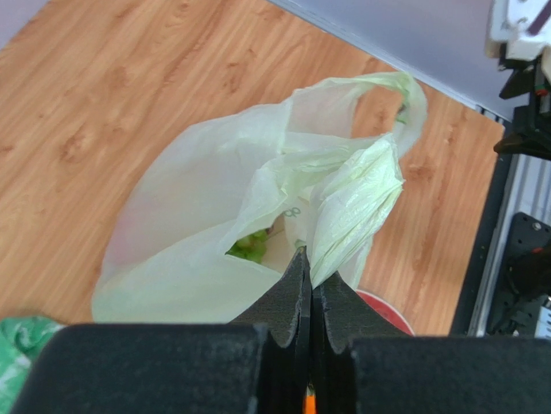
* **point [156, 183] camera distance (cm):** 46.6
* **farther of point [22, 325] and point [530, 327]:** point [530, 327]
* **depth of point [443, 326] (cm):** 48.6
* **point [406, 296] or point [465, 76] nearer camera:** point [406, 296]
